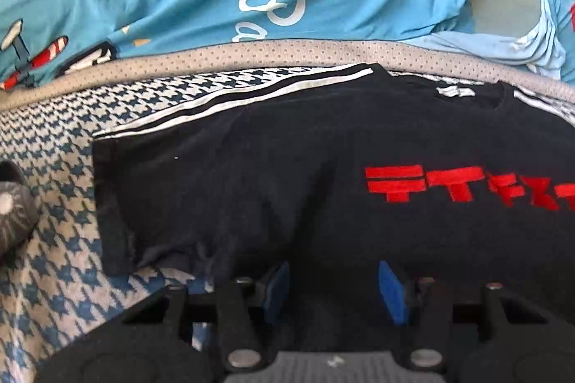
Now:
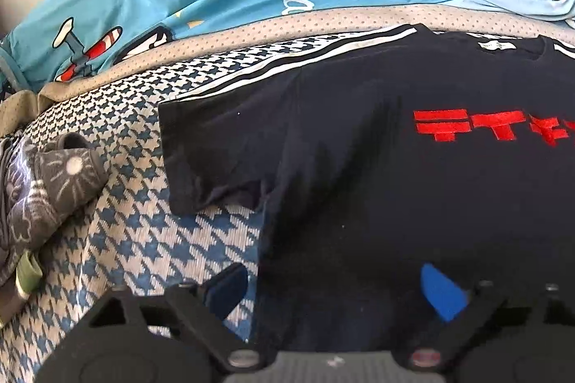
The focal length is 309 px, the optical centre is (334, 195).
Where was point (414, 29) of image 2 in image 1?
[370, 70]
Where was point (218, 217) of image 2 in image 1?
[153, 280]
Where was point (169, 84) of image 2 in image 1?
[107, 111]
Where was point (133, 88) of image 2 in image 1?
[70, 110]
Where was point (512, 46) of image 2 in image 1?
[471, 92]
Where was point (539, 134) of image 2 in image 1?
[496, 192]
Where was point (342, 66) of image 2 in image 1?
[290, 108]
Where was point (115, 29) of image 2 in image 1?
[61, 39]
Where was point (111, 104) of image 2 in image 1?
[48, 125]
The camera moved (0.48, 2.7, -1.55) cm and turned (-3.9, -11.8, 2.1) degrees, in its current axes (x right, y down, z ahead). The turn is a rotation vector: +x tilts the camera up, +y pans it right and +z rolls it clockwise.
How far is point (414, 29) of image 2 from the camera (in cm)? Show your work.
Same point in image 1: (370, 70)
Lens distortion: too large to triangulate
Depth ≈ 27.0 cm
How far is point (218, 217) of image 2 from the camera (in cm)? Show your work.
Same point in image 1: (153, 280)
Lens distortion: too large to triangulate
Depth ≈ 18.5 cm
